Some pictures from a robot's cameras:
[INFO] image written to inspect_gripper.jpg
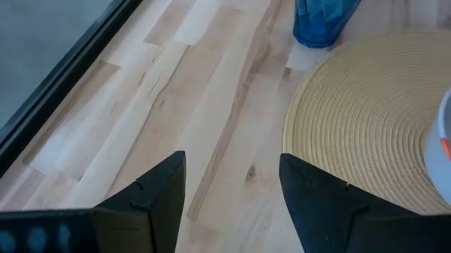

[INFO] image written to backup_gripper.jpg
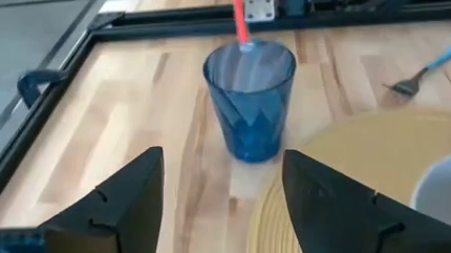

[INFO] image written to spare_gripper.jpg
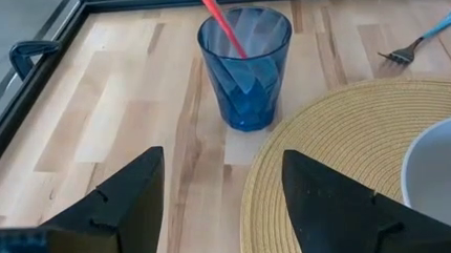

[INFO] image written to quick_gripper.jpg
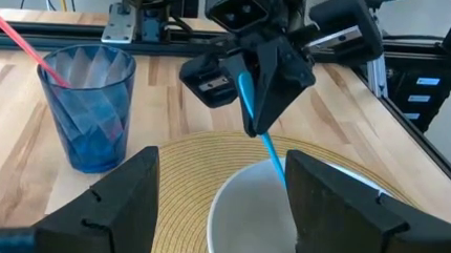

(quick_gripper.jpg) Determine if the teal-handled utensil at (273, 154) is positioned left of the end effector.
no

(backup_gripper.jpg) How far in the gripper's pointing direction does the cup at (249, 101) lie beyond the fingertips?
19.7cm

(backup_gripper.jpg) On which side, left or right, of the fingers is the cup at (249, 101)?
right

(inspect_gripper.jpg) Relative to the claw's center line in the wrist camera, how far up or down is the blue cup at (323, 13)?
7.7cm up

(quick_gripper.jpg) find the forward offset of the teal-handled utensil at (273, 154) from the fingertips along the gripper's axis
17.4cm

